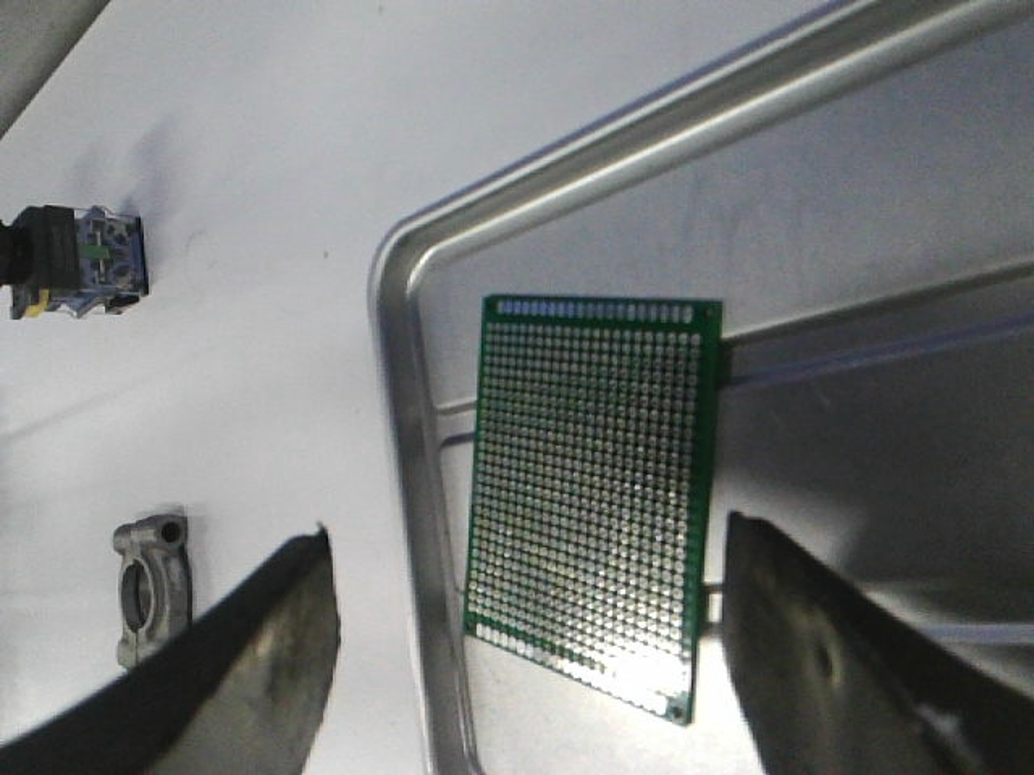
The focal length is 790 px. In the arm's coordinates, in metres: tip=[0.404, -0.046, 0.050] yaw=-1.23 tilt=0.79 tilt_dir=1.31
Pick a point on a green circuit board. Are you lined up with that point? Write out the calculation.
Green circuit board: pixel (598, 388)
Going straight down, the gripper lands at: (680, 545)
Offset right in the picture ≈ -0.017 m
Offset up in the picture ≈ 0.030 m
Picture right, in the arm's axes = (cos(yaw), sin(yaw)) = (cos(-1.23), sin(-1.23)) = (0.334, -0.942)
Picture up, in the arm's axes = (-sin(yaw), cos(yaw)) = (0.942, 0.334)
Move = offset right * picture right + offset up * picture up = -0.017 * (0.334, -0.942) + 0.030 * (0.942, 0.334) = (0.023, 0.026) m
New position = tip + move = (0.404, -0.046) + (0.023, 0.026) = (0.427, -0.020) m
Distance to move = sqrt(0.023^2 + 0.026^2) = 0.035 m
Lined up (within 0.02 m)? 0.035 >= 0.02, so no
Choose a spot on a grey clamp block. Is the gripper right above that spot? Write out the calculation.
Grey clamp block: pixel (155, 601)
Going straight down, the gripper lands at: (680, 545)
Offset right in the picture ≈ -0.202 m
Offset up in the picture ≈ -0.036 m
Picture right, in the arm's axes = (cos(yaw), sin(yaw)) = (cos(-1.23), sin(-1.23)) = (0.334, -0.942)
Picture up, in the arm's axes = (-sin(yaw), cos(yaw)) = (0.942, 0.334)
Move = offset right * picture right + offset up * picture up = -0.202 * (0.334, -0.942) + (-0.036) * (0.942, 0.334) = (-0.101, 0.178) m
New position = tip + move = (0.404, -0.046) + (-0.101, 0.178) = (0.303, 0.132) m
Distance to move = sqrt((-0.101)^2 + 0.178^2) = 0.205 m
Lined up (within 0.02 m)? 0.205 >= 0.02, so no
